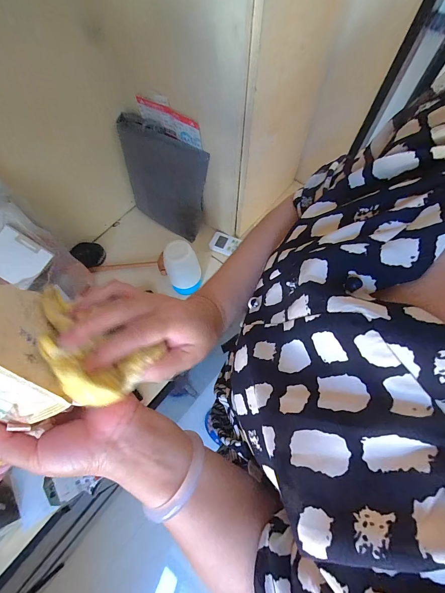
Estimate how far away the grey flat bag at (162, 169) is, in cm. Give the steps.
Opposite edges: (121, 113), (192, 242)
Real size ≈ 37.4 cm
Size in the image = √((192 - 121)² + (242 - 113)²) = 147 px
Focal length ≈ 280 px
Depth = focal length × real size / size in the image = 280 × 37.4 / 147 = 71.2 cm
